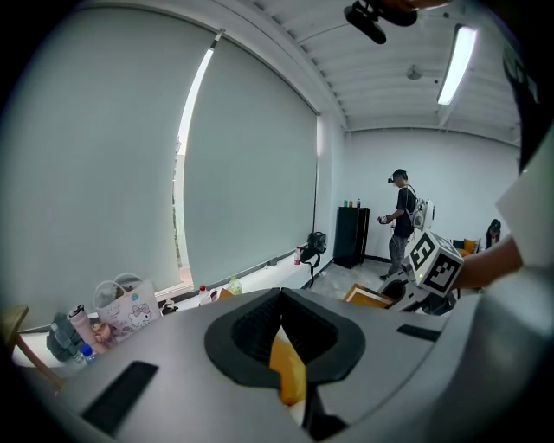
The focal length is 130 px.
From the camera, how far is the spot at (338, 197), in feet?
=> The estimated depth of the spot at (338, 197) from the camera is 6.8 ft.
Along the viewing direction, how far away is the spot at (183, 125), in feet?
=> The distance between the lens and the spot at (183, 125) is 1.8 ft.
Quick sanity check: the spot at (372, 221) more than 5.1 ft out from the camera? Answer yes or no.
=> yes
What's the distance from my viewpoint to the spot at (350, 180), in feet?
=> Relative to the camera, the spot at (350, 180) sits at a depth of 8.1 ft.
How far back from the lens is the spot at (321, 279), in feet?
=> Seen from the camera, the spot at (321, 279) lies at a depth of 5.7 ft.
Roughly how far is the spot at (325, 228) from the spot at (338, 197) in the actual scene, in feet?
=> Between the spot at (325, 228) and the spot at (338, 197), the distance is 2.0 ft.
